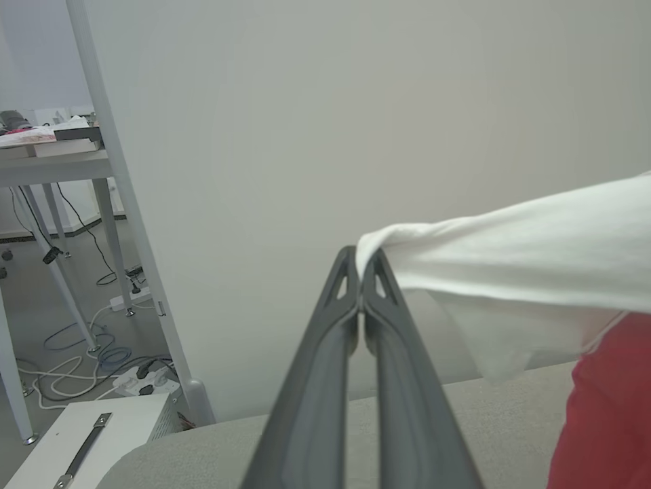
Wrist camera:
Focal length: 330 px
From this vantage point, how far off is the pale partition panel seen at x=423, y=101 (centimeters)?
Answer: 53.0
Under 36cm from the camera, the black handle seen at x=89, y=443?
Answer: no
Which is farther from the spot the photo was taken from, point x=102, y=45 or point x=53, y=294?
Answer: point x=53, y=294
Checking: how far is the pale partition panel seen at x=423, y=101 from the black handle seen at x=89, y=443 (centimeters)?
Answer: 97.5
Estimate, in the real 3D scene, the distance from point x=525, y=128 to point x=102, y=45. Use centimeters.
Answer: 70.0
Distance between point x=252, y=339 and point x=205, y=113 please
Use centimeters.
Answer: 46.1
